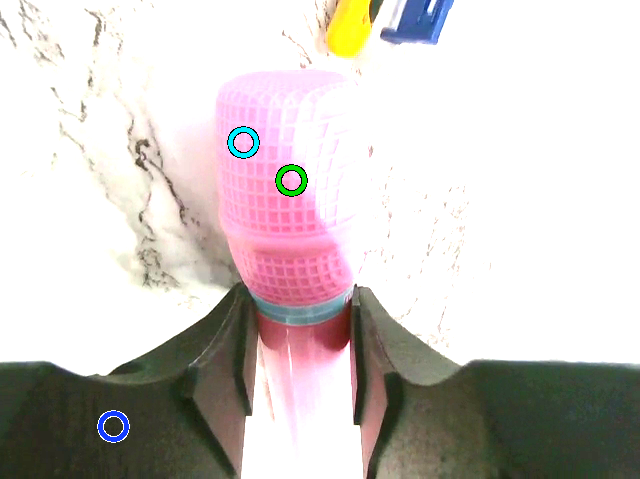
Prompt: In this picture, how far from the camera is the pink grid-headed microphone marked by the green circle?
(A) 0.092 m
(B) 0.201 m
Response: (A) 0.092 m

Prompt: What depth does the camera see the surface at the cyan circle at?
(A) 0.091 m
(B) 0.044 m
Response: (A) 0.091 m

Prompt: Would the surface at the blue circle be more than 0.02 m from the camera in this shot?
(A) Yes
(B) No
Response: (A) Yes

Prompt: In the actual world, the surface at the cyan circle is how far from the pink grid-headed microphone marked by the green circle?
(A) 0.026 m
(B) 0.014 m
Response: (B) 0.014 m

